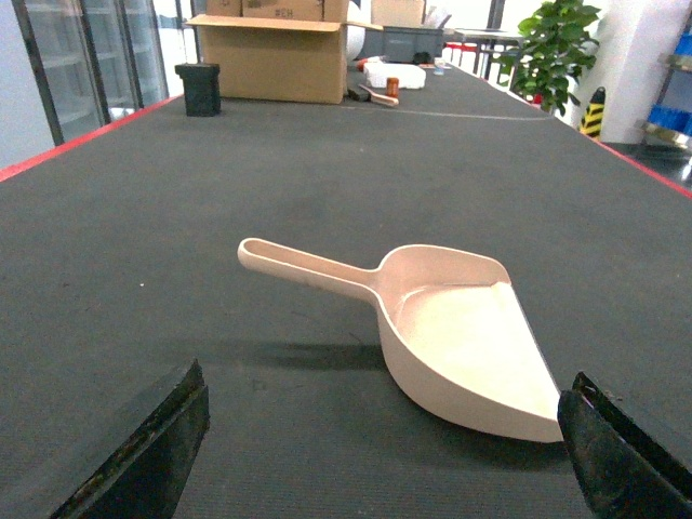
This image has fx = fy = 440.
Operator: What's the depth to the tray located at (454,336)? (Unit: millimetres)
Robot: The camera is 422 millimetres from the tray located at (454,336).
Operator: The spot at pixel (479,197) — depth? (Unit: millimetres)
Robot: Roughly 788 millimetres from the viewpoint.
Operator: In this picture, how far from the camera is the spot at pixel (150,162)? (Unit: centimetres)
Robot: The camera is 91.3 centimetres from the spot at pixel (150,162).
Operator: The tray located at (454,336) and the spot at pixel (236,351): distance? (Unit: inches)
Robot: 8.2 inches
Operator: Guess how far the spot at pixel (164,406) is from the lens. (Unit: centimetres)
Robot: Maybe 8.3 centimetres.
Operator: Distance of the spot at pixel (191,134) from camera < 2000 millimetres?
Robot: Yep.
